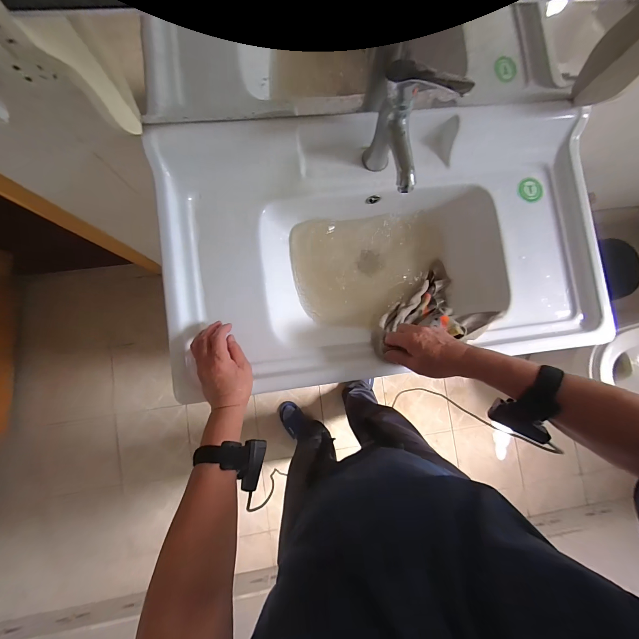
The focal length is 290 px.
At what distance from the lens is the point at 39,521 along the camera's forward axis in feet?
3.833

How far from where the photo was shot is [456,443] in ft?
4.415

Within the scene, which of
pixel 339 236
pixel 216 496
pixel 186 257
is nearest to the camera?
pixel 216 496

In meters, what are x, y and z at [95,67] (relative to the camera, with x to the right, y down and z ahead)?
(-0.281, -0.316, 0.362)

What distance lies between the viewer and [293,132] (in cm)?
49.8

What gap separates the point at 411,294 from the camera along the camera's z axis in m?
0.633

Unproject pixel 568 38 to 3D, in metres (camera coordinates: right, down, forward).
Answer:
(0.892, -1.007, 1.032)

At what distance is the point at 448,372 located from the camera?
0.417m

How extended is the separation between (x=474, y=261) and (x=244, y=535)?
1385mm

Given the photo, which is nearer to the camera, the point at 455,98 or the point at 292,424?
the point at 455,98

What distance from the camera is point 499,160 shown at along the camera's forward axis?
1.861ft

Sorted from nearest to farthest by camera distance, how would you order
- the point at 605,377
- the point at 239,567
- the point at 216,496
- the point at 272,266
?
the point at 216,496
the point at 272,266
the point at 605,377
the point at 239,567

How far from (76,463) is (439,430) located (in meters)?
1.577

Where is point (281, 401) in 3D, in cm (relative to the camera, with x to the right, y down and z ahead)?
(-16.7, 36.6, 128.3)

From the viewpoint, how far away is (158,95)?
51.9 centimetres

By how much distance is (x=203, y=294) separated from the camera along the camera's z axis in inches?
20.60

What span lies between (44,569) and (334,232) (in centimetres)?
171.4

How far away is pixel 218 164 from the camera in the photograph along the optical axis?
516 millimetres

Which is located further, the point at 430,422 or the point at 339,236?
the point at 430,422

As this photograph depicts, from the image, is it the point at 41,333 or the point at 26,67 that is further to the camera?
the point at 41,333

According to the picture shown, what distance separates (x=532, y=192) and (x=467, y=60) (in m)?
0.315

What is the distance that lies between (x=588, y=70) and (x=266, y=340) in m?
0.734

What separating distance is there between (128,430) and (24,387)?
44.4cm
